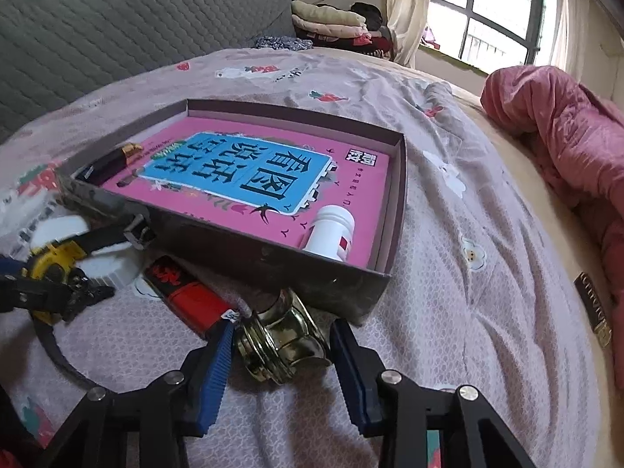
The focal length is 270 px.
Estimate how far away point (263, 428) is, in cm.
10.4
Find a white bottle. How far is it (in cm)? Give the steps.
Pixel: (331, 233)
Edges: (312, 225), (352, 238)
Apparent span = sqrt((352 - 312)**2 + (238 - 225)**2) = 42 px
True span ~ 2.3 cm
Depth = focal length * true span / apparent span = 270 * 2.3 / 42 = 14.8 cm
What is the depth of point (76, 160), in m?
0.21
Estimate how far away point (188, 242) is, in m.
0.15
